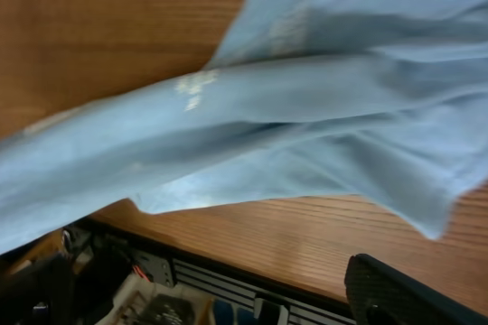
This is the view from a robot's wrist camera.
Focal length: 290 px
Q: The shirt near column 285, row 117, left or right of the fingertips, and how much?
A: 64 millimetres to the right
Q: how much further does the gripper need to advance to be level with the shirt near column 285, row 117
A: 170 millimetres
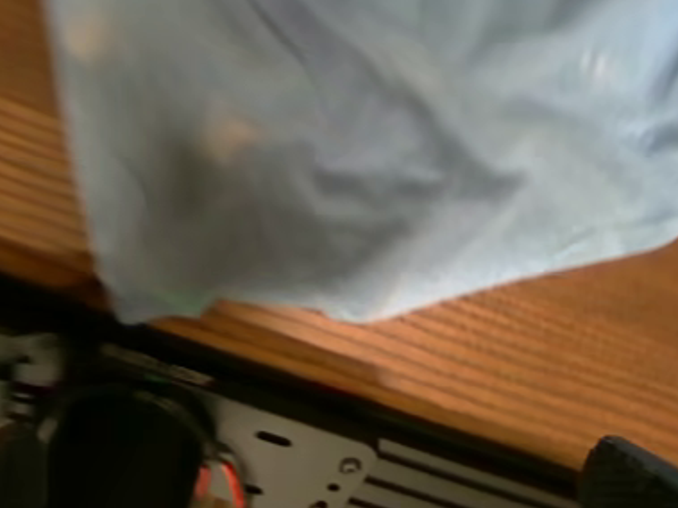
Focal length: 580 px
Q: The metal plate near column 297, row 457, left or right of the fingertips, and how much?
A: 8 millimetres to the left
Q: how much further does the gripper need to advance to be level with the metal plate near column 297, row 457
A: 118 millimetres
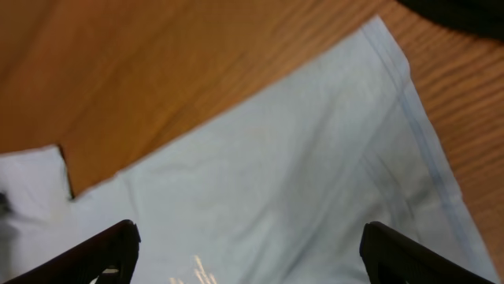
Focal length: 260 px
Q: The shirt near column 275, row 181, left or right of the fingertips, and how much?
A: 24 millimetres to the right
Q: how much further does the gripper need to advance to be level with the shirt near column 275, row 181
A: 142 millimetres
